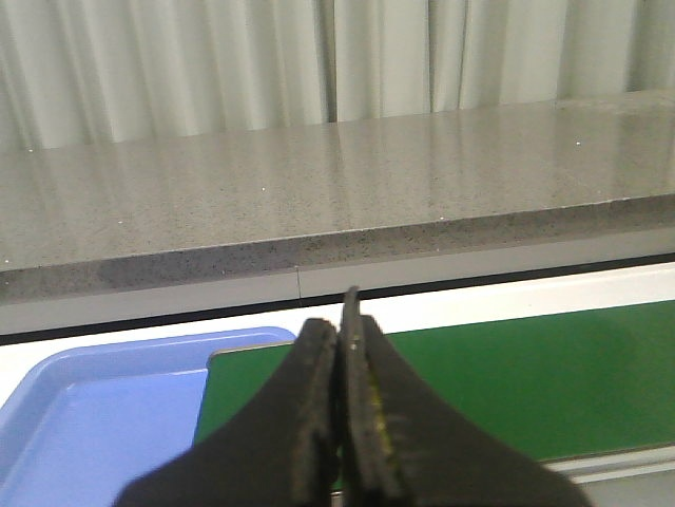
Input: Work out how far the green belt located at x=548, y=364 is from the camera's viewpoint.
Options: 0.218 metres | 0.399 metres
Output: 0.399 metres
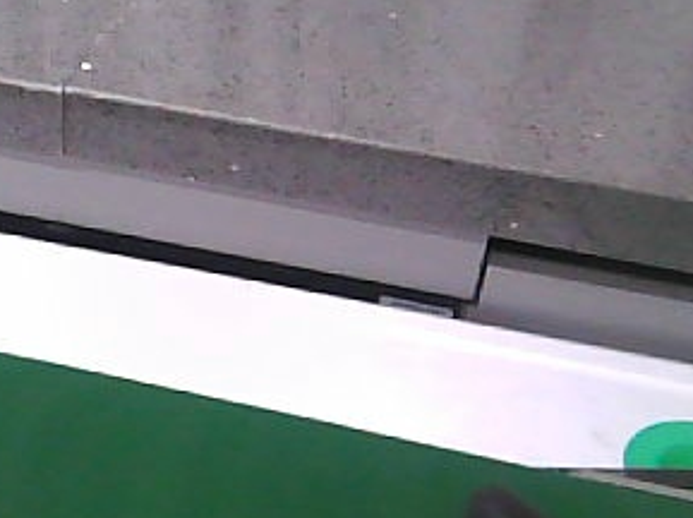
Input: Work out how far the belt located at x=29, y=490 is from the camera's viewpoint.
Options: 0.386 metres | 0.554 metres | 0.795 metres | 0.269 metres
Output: 0.386 metres
